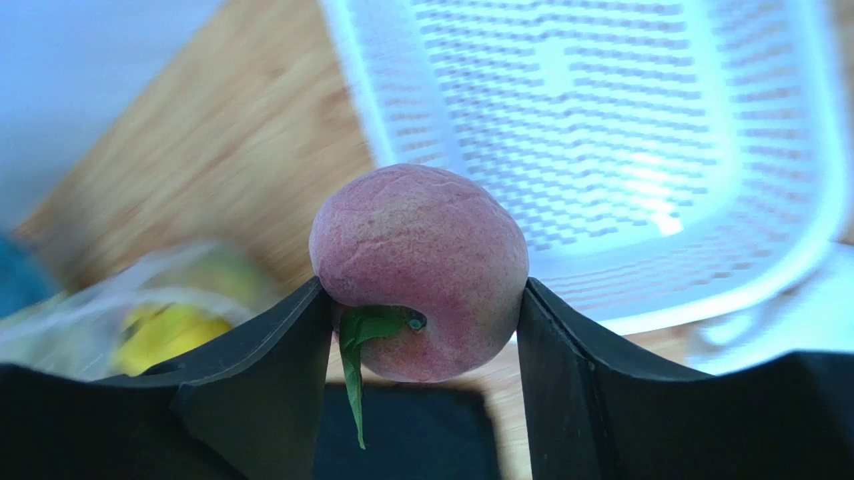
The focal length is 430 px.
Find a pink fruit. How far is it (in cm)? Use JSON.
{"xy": [416, 242], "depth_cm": 11.7}
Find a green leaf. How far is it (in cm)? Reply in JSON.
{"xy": [369, 322], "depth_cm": 13.1}
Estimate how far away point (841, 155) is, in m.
0.21
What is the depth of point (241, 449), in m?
0.08
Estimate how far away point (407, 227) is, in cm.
11.8
